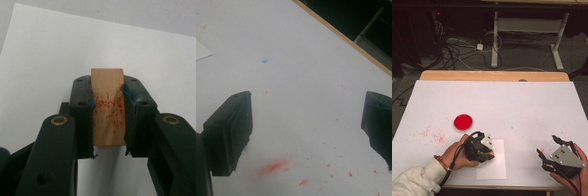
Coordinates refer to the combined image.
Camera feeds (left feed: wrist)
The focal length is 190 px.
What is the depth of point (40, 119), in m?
0.105
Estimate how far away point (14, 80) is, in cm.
10.9
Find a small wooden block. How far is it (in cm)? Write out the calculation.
Position in the image: (108, 107)
Opposite edges: (107, 68), (109, 145)
Span in pixels = sqrt((109 - 107)^2 + (145 - 68)^2) = 77 px
Real span ≈ 3.9 cm
Depth = focal length * real span / span in pixels = 190 * 3.9 / 77 = 9.6 cm
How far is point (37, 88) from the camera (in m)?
0.108
